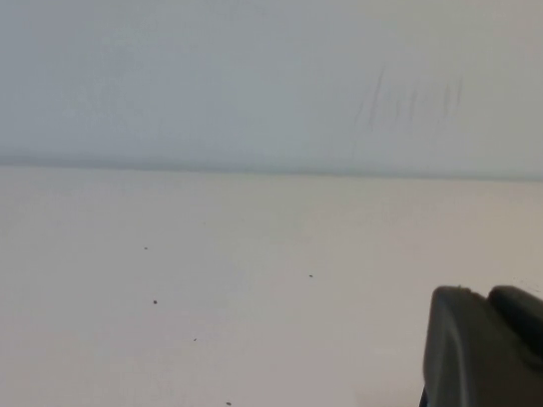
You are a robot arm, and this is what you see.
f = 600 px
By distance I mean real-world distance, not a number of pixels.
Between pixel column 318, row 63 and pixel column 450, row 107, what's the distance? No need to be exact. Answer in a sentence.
Measured in 3D, the distance from pixel column 318, row 63 to pixel column 450, row 107 is 17cm.

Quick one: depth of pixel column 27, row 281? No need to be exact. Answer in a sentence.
Looking through the camera, pixel column 27, row 281 is about 45cm away.

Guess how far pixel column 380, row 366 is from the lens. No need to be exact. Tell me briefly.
Pixel column 380, row 366 appears at a camera distance of 41cm.

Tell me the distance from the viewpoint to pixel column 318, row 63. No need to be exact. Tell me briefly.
Measured from the camera, pixel column 318, row 63 is 65cm away.

